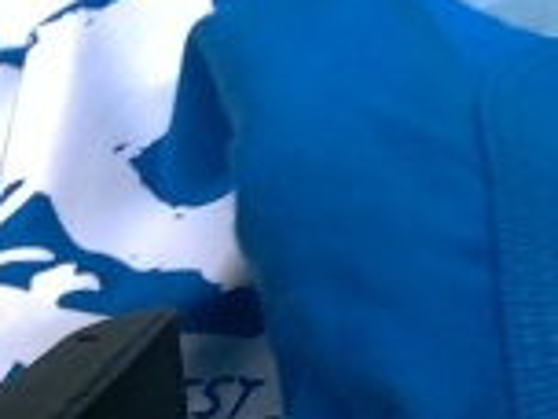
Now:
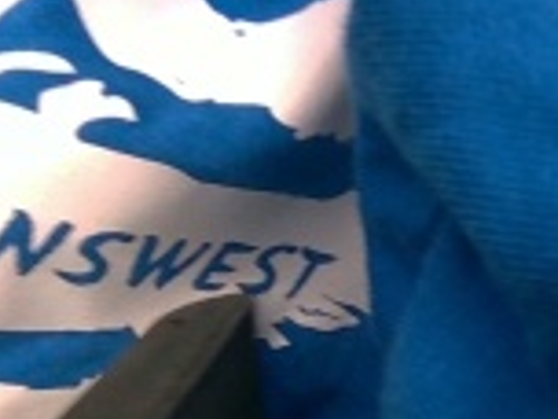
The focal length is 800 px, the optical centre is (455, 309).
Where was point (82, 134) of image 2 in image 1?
[62, 302]
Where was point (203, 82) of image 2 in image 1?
[150, 256]
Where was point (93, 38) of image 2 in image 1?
[69, 233]
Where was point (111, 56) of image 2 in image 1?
[83, 245]
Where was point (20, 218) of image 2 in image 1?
[18, 368]
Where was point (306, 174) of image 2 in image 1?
[233, 319]
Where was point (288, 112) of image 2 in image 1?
[214, 272]
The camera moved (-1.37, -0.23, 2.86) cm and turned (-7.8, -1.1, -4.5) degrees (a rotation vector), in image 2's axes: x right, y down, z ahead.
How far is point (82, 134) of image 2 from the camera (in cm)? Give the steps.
Match in image 1: (62, 302)
Lens distortion: small
Without the rotation = (62, 302) rotated by (7.8, 1.1, 4.5) degrees = (82, 162)
Parallax in y = 162 - 134 = 28 px
Pixels from centre = 162 - 309 = -147 px
Depth = (focal length × move down - pixels from centre × move ahead) / parallax = (800 × (-0.23) - (-147) × 2.86) / 28 = (-184 - (-420.42)) / 28 = 236.42 / 28 = 8.4 cm
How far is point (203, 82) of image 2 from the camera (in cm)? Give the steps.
Match in image 1: (150, 256)
Lens distortion: small
Without the rotation = (150, 256) rotated by (7.8, 1.1, 4.5) degrees = (171, 122)
Parallax in y = 122 - 82 = 40 px
Pixels from centre = 122 - 309 = -187 px
Depth = (focal length × move down - pixels from centre × move ahead) / parallax = (800 × (-0.23) - (-187) × 2.86) / 40 = (-184 - (-534.82)) / 40 = 350.82 / 40 = 8.8 cm
